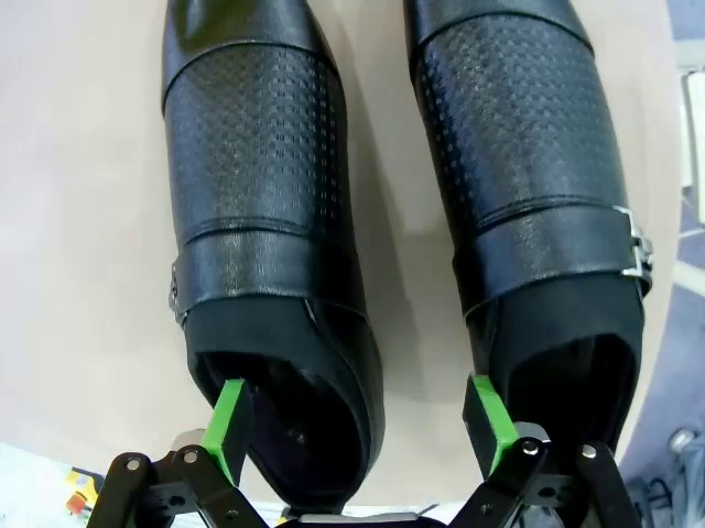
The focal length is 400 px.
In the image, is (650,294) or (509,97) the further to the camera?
(650,294)

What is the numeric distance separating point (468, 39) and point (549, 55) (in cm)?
3.1

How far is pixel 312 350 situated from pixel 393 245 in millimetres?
95

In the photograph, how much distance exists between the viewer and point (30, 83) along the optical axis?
0.188m

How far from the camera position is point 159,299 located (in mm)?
242

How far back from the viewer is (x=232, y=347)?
0.413 ft

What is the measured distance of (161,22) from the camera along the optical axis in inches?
6.70

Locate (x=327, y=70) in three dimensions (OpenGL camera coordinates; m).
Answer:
(-0.010, 0.084, -0.152)

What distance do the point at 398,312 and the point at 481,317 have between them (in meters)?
0.096

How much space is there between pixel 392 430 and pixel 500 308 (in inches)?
6.87

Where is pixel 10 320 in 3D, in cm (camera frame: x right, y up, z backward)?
(-33.2, -4.7, -28.3)

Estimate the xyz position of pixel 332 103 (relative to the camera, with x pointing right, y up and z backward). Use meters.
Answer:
(-0.008, 0.069, -0.154)

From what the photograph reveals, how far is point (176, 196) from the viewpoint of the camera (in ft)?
0.493

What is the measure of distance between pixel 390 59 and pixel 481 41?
5.7 centimetres

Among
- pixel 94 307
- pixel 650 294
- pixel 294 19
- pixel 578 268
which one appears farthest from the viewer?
pixel 94 307

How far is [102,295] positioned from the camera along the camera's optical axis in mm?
249

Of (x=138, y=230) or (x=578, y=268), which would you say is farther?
(x=138, y=230)

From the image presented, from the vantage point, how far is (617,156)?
126 millimetres

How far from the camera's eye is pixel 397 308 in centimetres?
22.3

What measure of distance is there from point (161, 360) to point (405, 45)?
0.257m

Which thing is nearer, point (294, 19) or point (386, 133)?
point (294, 19)

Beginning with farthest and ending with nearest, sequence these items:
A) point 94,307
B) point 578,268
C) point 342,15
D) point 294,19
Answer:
point 94,307 > point 342,15 > point 294,19 > point 578,268

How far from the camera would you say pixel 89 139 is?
0.202m
